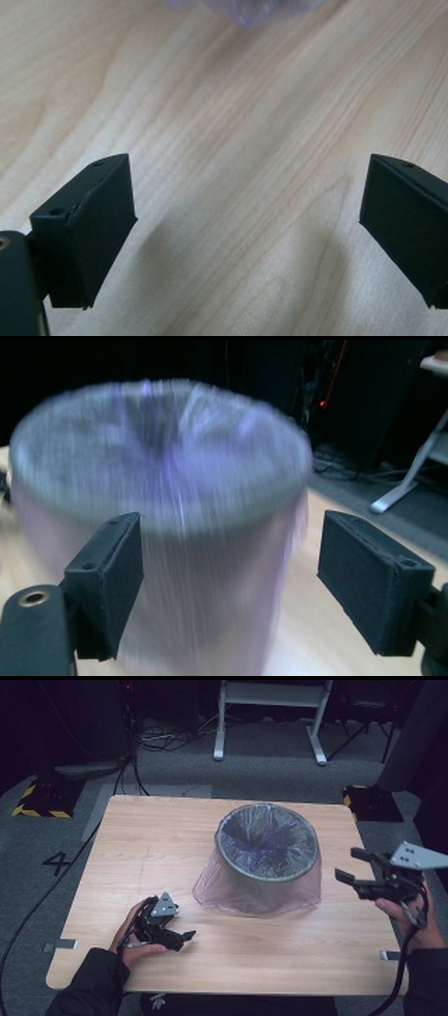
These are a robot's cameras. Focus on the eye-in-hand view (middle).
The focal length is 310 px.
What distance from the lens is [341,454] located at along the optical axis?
214.8 cm

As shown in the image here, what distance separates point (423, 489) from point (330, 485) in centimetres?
58.0

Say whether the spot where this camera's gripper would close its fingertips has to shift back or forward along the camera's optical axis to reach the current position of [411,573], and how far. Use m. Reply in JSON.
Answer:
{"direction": "back", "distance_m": 0.044}

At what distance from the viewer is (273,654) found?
12.20 inches

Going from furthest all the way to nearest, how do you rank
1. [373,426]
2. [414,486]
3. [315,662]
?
[414,486], [373,426], [315,662]

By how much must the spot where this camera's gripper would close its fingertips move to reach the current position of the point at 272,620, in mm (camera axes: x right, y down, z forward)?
(51, 117, 225)

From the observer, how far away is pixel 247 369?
1620 mm

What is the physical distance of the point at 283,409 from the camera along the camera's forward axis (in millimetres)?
1635

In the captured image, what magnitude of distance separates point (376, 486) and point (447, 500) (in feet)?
1.303

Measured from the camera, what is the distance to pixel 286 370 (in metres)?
1.530

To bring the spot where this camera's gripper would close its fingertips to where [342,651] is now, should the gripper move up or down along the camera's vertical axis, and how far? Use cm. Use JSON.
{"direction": "down", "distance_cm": 14.2}

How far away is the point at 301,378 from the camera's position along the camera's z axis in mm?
1839

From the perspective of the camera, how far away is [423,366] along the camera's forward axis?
126.4 cm

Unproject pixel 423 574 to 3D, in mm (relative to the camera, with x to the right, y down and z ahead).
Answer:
(43, 14, 69)

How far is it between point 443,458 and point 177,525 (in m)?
1.938

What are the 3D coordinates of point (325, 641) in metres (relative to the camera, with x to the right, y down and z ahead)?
(0.107, 0.142, 0.329)

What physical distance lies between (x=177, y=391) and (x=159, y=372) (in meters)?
1.329

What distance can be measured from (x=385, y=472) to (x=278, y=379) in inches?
36.06

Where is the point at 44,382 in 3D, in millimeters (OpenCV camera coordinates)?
(-722, -504, 1168)

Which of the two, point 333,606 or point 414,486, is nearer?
point 333,606

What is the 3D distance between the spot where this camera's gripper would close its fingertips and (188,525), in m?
0.068

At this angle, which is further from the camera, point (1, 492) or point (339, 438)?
point (339, 438)

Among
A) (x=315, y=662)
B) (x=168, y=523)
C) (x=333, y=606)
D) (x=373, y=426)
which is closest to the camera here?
(x=168, y=523)

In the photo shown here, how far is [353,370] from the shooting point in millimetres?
1753

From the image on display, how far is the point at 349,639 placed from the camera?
33.6 cm

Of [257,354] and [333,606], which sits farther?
[257,354]

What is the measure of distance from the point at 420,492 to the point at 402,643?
2147 millimetres
